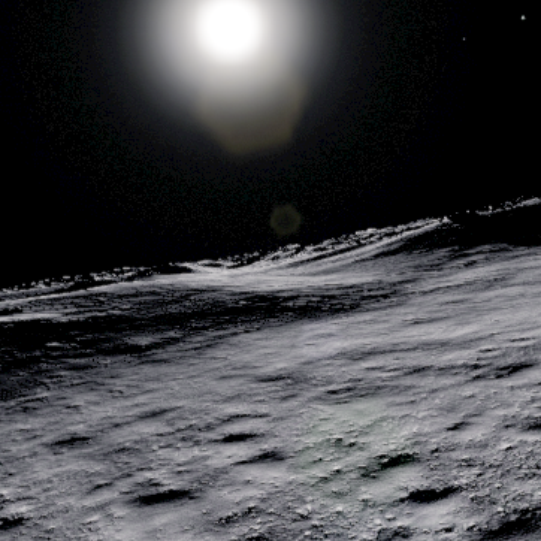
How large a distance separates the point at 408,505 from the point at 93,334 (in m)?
18.2

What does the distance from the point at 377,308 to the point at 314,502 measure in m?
13.0

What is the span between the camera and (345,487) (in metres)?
6.20

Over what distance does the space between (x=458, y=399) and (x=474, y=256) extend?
21.9 metres

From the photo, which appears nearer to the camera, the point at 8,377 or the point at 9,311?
the point at 8,377

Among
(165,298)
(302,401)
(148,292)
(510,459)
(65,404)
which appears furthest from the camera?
(148,292)

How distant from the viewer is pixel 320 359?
42.6 ft

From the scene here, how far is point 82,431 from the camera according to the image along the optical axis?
10.9 meters

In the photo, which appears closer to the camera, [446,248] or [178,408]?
[178,408]

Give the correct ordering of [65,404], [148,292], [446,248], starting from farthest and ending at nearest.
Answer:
1. [446,248]
2. [148,292]
3. [65,404]

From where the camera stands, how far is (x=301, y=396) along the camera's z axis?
10.3 meters

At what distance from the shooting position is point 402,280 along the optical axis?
79.4 feet

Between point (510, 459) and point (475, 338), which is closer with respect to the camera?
point (510, 459)

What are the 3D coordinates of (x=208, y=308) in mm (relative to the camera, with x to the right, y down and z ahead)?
(-2902, 1874, 23006)

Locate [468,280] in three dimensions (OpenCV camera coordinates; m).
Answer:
(8.97, 0.49, 21.06)

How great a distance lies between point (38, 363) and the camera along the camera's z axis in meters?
17.9

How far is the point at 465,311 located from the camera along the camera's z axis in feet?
50.1

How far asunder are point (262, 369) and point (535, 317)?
7.62 meters

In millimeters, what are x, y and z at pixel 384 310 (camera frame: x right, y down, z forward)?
(4372, 1551, 17919)

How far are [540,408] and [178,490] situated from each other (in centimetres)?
566

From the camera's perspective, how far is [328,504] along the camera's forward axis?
591 centimetres

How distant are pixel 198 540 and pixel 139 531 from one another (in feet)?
3.23

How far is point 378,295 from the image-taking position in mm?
21314
